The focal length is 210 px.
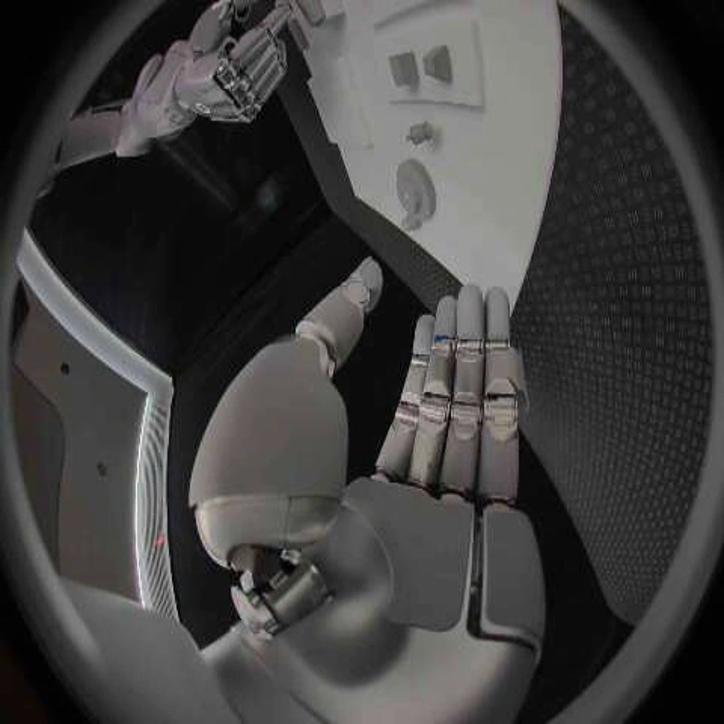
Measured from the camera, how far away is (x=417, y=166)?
0.145 metres
